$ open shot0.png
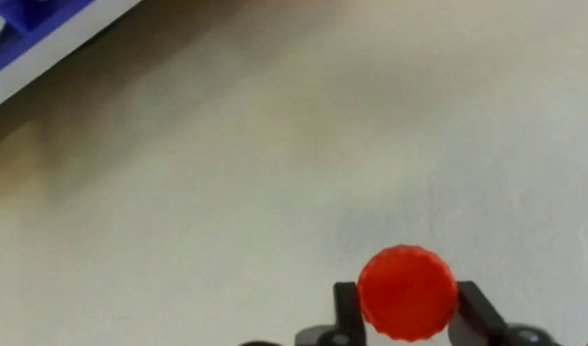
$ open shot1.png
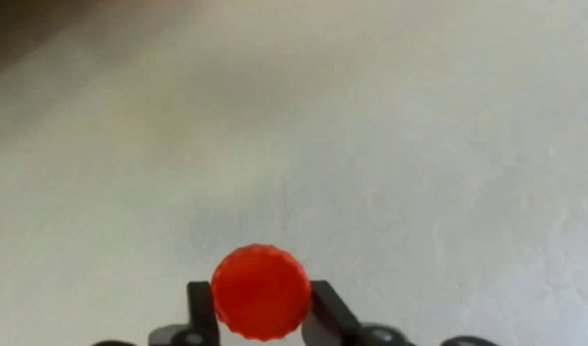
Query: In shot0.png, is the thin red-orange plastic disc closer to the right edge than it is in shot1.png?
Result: yes
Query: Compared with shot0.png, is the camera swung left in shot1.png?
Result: no
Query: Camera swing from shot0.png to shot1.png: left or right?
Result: right
